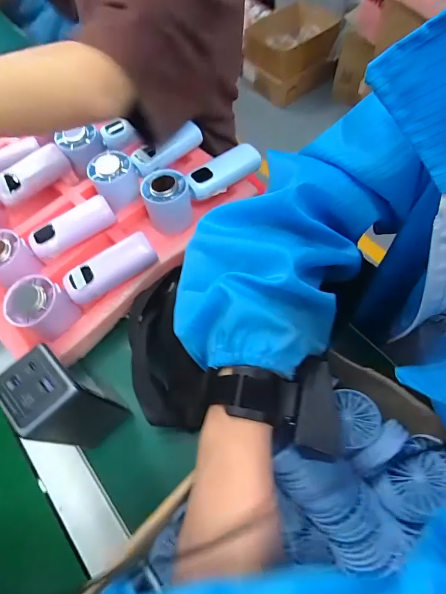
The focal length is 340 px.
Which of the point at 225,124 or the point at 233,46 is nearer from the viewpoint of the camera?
the point at 233,46

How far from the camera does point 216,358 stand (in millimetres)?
265

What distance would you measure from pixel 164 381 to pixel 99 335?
9.5 cm

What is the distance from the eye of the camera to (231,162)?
1.391ft

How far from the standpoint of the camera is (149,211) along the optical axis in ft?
1.388

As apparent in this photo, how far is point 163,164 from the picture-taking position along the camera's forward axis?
452 mm

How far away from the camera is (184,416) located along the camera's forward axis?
32.6 centimetres

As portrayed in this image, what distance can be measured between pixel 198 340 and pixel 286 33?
6.626ft

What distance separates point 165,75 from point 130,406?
0.338 m

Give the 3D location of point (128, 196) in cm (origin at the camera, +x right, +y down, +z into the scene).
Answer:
(-12.7, -13.6, 46.2)

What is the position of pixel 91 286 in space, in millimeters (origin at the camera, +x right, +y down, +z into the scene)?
(-134, -11, 351)

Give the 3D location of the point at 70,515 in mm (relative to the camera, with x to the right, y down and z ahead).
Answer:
(-139, 199, 314)

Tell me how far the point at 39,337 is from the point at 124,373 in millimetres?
96

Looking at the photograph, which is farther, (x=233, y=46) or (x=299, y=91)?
(x=299, y=91)

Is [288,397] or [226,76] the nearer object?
[288,397]

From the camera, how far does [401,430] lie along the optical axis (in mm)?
274

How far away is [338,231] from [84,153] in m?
0.367

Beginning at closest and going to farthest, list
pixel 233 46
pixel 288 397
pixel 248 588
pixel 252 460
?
pixel 248 588 → pixel 252 460 → pixel 288 397 → pixel 233 46

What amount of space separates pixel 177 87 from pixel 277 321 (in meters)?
0.289

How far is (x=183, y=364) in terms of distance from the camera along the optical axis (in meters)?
0.349

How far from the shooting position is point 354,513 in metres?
0.265

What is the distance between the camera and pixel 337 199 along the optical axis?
26.0cm

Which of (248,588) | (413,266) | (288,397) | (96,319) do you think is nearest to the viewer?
(248,588)
